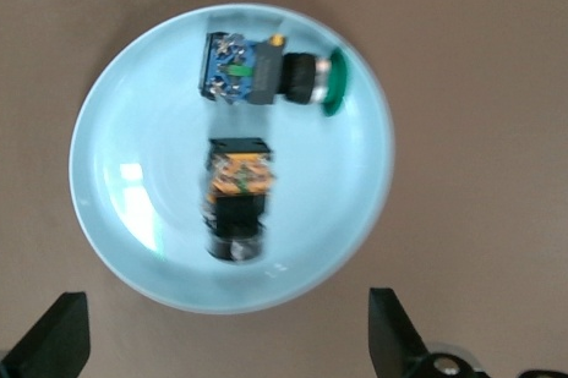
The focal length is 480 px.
Compute the distance from the fingertips to the blue plate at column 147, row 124. (Unit: inches) 5.2 inches
